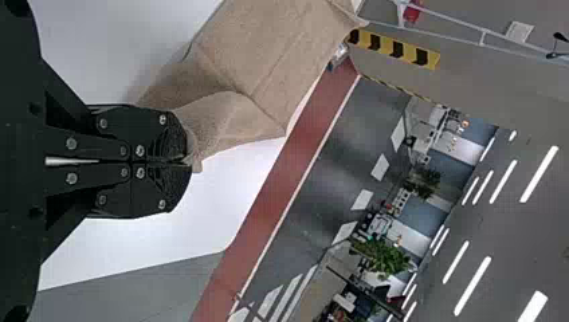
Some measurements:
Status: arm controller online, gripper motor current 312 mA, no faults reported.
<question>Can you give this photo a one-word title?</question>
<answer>Fabric</answer>
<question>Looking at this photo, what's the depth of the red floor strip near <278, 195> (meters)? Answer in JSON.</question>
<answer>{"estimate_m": 2.96}</answer>
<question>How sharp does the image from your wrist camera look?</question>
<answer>Somewhat soft and low-resolution</answer>
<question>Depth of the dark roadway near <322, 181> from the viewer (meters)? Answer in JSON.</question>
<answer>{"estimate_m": 3.98}</answer>
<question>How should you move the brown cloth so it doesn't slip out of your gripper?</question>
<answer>Slowly, with a firm grip</answer>
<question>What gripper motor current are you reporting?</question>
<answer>The gripper motor current is 312 mA.</answer>
